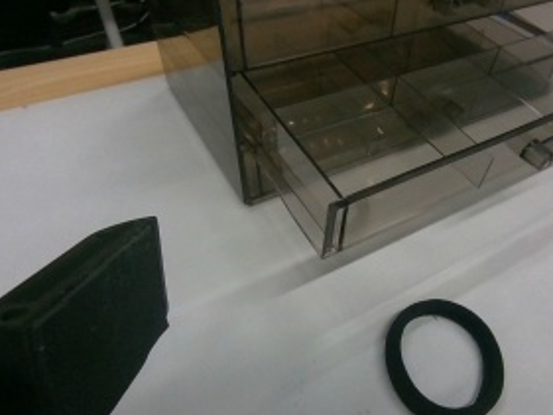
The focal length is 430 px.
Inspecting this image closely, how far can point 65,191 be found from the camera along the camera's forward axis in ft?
0.780

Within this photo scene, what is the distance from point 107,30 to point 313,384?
165.1 centimetres

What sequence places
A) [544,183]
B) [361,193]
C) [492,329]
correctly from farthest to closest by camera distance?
[544,183]
[492,329]
[361,193]

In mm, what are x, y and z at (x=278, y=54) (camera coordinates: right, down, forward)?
(1, -62, 175)

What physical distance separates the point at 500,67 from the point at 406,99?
0.068 m

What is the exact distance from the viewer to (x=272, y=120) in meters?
0.168

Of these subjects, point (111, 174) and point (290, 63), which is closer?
point (290, 63)

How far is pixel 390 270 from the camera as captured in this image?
0.191 m

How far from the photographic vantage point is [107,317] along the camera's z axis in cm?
7.3

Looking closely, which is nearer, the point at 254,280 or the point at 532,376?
the point at 532,376

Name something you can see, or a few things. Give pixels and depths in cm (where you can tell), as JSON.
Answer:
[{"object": "smoky drawer box", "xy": [388, 91], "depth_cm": 21.4}, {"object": "white table", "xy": [54, 179], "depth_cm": 24.5}, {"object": "flat black ring", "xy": [445, 362]}]

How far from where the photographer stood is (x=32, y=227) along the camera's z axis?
0.222m

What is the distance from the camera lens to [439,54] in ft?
0.695

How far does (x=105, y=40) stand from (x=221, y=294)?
5.854 feet

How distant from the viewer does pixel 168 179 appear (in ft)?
0.789

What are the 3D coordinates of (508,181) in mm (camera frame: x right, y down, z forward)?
(131, -15, 227)

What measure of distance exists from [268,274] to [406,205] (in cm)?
7.1

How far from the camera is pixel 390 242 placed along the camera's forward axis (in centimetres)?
20.2
